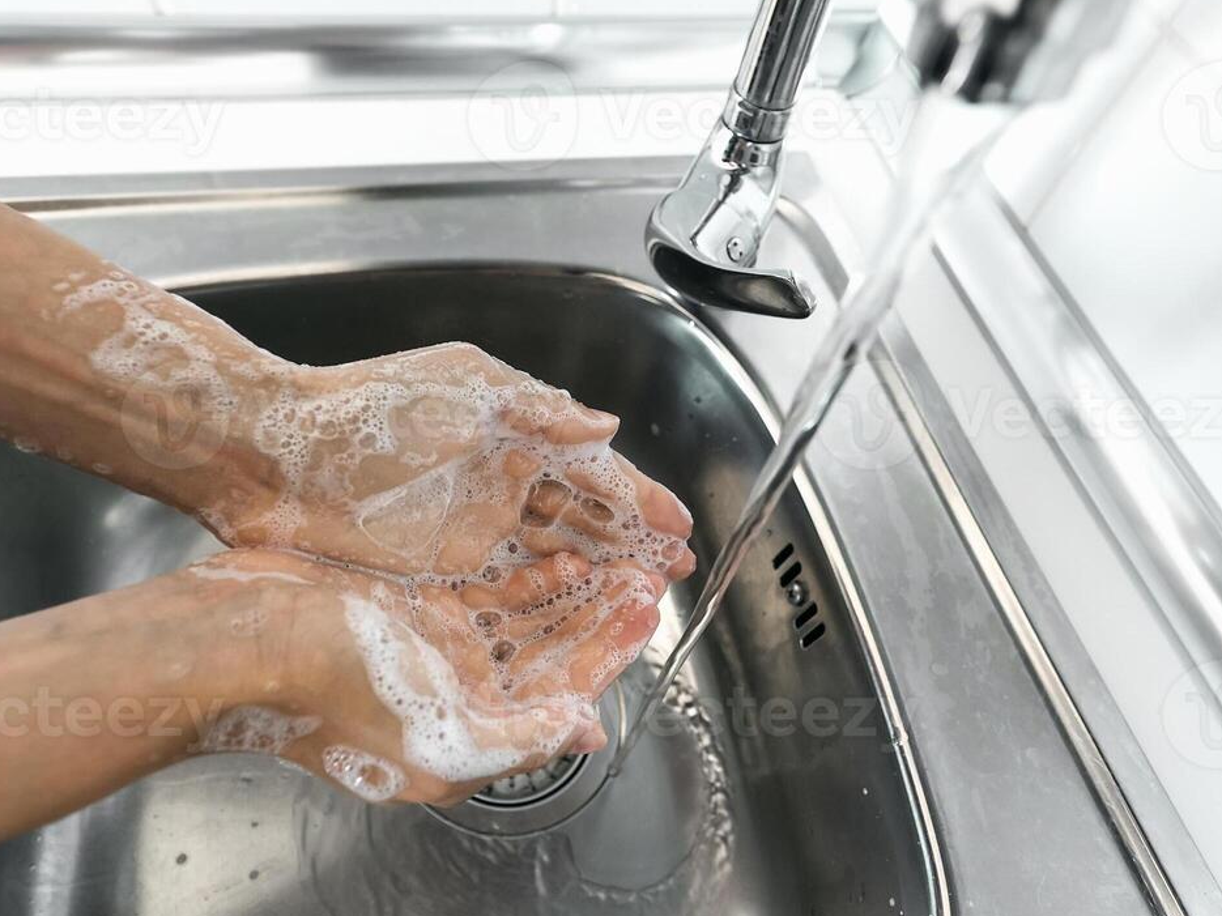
please estimate depth for the drain strainer @ (543,788)

approximately 48.5 cm

